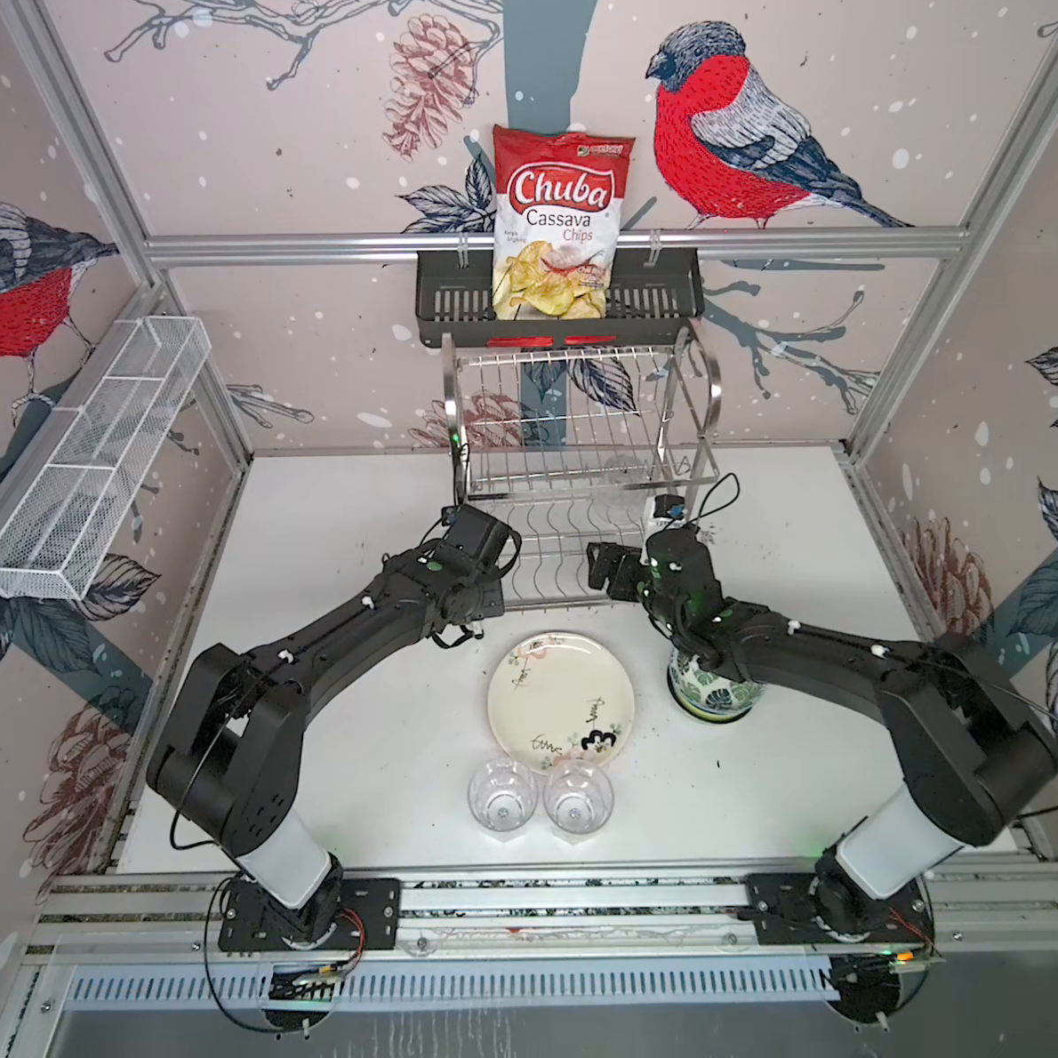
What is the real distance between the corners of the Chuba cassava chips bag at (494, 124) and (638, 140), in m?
0.19
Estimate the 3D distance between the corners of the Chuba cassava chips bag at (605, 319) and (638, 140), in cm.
23.0
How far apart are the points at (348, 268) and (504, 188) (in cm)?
30.3
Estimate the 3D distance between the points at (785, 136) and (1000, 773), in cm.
80.0
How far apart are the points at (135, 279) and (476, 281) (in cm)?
50.7
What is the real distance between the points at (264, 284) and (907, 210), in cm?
96.6
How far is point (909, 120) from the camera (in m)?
0.84
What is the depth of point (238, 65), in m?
0.80
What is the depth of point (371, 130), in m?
0.86
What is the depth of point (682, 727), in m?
0.88
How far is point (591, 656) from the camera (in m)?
0.91
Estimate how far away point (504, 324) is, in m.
0.90
